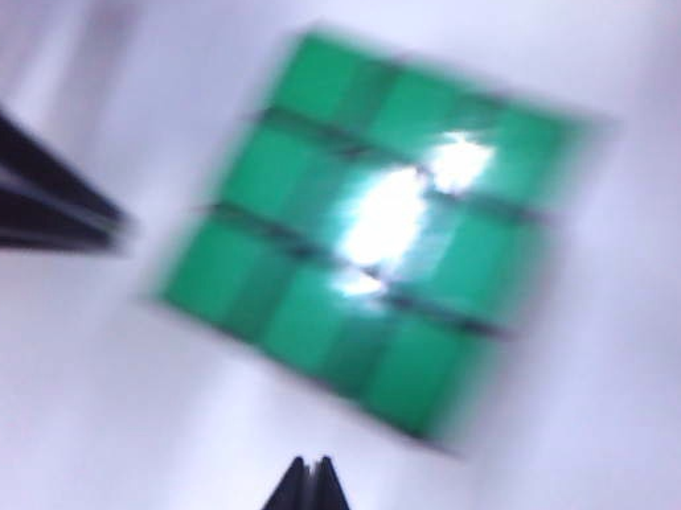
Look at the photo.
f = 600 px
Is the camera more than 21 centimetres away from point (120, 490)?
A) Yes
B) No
B
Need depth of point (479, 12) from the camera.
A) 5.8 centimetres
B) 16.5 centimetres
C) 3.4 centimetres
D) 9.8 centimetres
B
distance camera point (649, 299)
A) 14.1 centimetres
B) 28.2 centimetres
A
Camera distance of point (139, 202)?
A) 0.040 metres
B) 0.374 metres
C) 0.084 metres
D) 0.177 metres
D
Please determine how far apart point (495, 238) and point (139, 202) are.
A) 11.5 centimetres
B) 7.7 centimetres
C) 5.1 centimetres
A
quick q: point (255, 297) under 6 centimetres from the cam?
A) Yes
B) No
B
